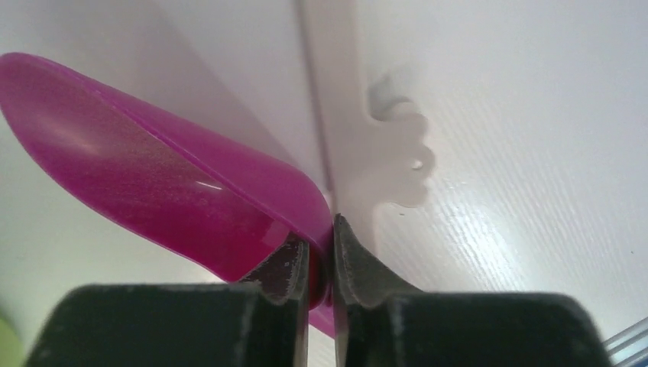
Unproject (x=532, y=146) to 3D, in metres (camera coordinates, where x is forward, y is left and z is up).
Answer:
(0.173, -0.109, 0.020)

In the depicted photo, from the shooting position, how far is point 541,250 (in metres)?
0.211

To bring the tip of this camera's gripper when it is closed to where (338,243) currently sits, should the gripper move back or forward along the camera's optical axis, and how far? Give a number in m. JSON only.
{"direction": "back", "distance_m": 0.038}

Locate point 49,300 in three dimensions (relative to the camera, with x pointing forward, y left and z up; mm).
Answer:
(161, 137, -58)

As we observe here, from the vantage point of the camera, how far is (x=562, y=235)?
0.684ft

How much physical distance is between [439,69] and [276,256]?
0.350 feet

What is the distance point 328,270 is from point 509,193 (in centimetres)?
12.4

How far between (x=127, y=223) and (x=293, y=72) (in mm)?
90

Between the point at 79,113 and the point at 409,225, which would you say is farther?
the point at 409,225

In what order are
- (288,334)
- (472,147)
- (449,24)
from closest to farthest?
(288,334), (449,24), (472,147)

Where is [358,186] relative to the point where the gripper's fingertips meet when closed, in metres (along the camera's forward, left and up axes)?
(0.010, -0.017, 0.016)

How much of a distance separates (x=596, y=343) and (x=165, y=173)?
129 millimetres

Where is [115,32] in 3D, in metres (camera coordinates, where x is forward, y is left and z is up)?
(0.117, 0.076, 0.054)

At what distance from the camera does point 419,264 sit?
7.74 inches

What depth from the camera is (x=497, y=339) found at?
3.1 centimetres

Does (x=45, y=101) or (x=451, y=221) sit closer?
(x=45, y=101)

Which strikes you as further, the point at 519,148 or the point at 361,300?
the point at 519,148

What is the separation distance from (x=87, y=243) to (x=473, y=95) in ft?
0.631

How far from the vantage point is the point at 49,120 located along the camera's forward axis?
0.113 metres

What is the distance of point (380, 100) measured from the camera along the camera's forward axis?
5.66 inches

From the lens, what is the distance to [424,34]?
136mm

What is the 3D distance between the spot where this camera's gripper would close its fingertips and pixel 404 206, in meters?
0.048

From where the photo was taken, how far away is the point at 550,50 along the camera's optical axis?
0.495 feet

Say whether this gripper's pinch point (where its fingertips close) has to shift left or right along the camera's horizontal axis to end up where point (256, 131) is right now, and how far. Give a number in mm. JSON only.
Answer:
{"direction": "left", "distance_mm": 29}

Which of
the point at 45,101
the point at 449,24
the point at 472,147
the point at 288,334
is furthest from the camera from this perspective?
the point at 472,147

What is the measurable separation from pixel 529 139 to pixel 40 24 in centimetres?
21.5

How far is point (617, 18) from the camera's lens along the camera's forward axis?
0.492 feet
